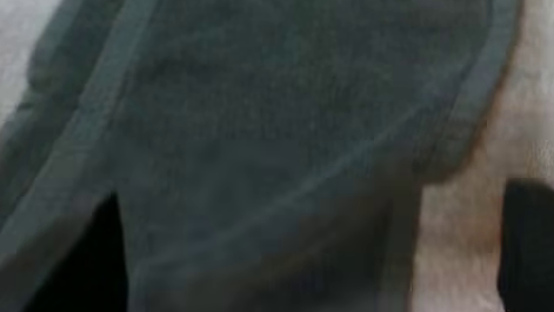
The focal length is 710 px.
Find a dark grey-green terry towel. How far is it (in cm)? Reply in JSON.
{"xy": [265, 86], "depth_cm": 35.4}
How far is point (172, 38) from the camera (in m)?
0.383
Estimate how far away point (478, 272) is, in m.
0.303
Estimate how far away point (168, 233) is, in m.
0.339
